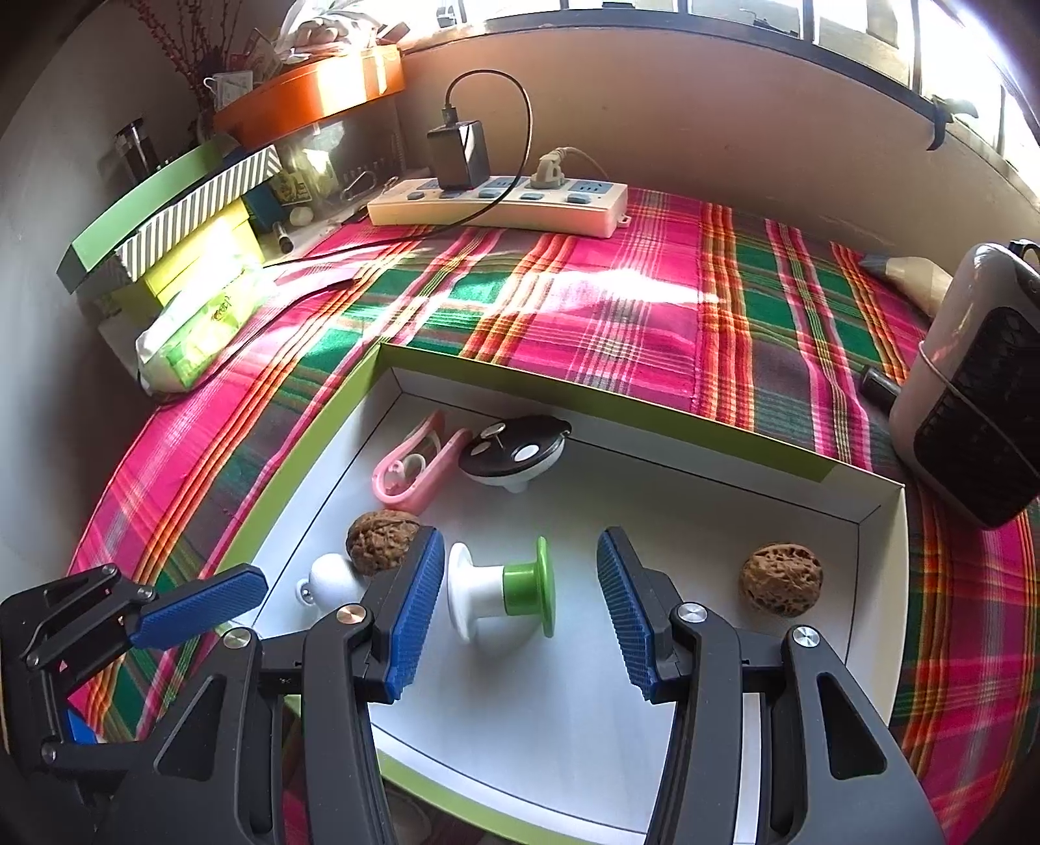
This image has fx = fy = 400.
On screen, is the pink clip positioned down or up compared with the white shallow box located at x=525, y=734? -> up
Is the pink clip too wide for the fingers, given they open to 5 centimetres? -> nope
Using the pink clip as the baseline, is the power strip closer to the camera or farther from it? -> farther
Is the pink clip to the right of the power strip or to the left of it, in the image? -> left
Which way does the white shallow box located at x=525, y=734 need to move relative to the camera to reach the pink clip, farther or closer? -> farther
Toward the white shallow box located at x=525, y=734 in the image: is the power strip moved up or down? -> down
